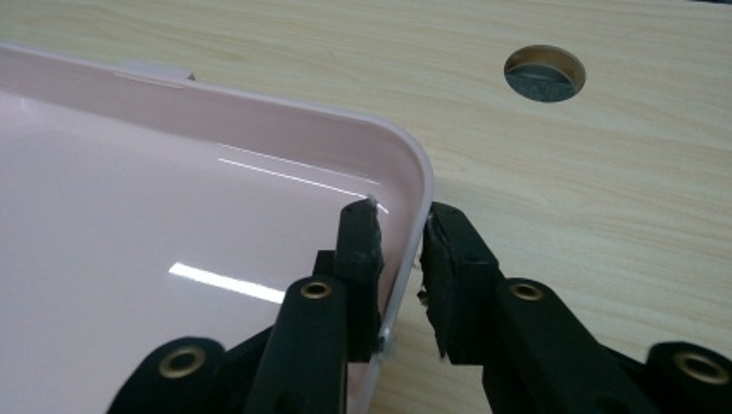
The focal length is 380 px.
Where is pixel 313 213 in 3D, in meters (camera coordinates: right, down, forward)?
(-0.024, 0.003, 0.171)

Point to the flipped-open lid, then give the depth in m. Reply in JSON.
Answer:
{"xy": [173, 216], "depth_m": 0.180}

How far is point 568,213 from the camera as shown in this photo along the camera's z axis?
7.80 inches

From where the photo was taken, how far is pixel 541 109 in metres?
0.23

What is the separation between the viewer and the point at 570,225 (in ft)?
0.64

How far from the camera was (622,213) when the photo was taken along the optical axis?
0.20 metres

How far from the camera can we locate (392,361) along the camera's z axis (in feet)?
0.57

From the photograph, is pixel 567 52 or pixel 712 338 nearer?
pixel 712 338

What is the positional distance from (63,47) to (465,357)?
0.38 m

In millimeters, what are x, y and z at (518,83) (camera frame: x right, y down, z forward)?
(101, -81, 247)

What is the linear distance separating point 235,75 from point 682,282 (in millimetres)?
291

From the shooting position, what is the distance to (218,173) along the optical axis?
0.608ft

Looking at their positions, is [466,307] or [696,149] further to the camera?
[696,149]

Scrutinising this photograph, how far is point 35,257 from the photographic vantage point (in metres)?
0.18

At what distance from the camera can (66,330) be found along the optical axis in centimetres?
15.8

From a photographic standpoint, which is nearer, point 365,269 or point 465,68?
point 365,269

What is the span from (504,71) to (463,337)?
223mm

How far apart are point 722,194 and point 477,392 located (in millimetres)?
165
